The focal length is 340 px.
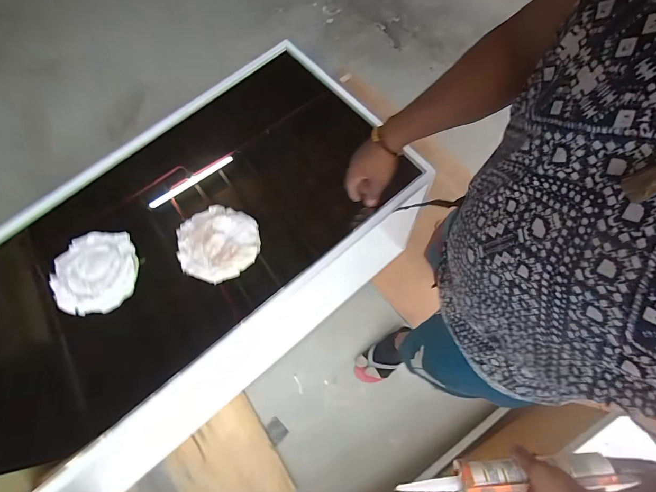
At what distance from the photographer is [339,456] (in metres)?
1.16

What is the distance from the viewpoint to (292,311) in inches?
51.21

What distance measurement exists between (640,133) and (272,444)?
1.31m

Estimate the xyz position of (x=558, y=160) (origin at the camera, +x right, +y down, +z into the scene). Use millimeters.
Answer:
(169, -63, 241)

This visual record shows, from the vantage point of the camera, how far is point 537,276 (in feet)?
0.90

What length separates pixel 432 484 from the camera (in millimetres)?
499

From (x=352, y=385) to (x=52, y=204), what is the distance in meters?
1.07

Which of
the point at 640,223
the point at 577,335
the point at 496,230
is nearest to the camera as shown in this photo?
the point at 640,223

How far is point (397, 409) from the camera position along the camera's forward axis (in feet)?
3.85

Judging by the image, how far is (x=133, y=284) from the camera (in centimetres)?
78.3

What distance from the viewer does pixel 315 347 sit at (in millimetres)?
1284

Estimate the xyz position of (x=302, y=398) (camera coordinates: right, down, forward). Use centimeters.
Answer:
(-9.1, 54.8, 123.7)

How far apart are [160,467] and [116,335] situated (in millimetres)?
1145

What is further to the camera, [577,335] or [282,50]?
[282,50]

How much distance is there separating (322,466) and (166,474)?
0.54 metres

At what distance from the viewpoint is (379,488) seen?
1.12m

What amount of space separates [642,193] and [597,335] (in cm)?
11.1

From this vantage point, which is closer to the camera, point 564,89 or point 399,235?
point 564,89

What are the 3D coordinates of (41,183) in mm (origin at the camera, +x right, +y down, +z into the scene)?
(-1583, -350, 1891)

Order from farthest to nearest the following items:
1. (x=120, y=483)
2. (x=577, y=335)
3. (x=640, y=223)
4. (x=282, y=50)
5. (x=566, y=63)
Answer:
(x=120, y=483)
(x=282, y=50)
(x=577, y=335)
(x=566, y=63)
(x=640, y=223)

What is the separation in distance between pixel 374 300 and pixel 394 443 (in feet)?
1.59

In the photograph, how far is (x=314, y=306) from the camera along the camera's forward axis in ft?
4.30
